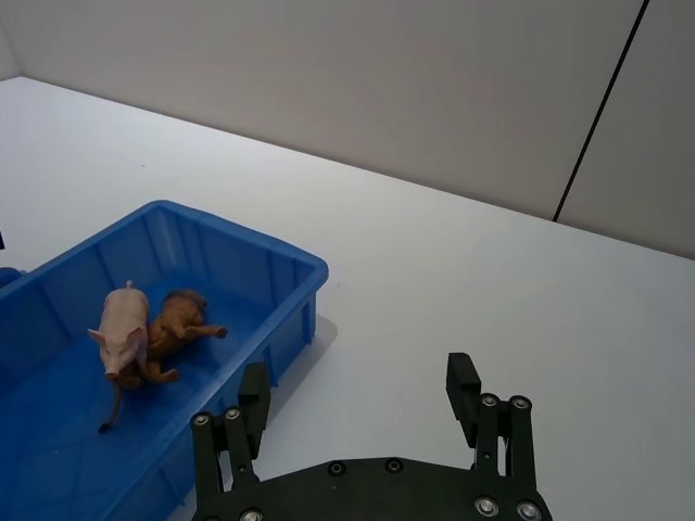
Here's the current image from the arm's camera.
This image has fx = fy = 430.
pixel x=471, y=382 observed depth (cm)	15.6
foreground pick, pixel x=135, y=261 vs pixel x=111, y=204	pixel x=135, y=261
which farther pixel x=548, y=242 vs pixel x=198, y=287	pixel x=548, y=242
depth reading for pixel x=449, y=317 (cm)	38.1
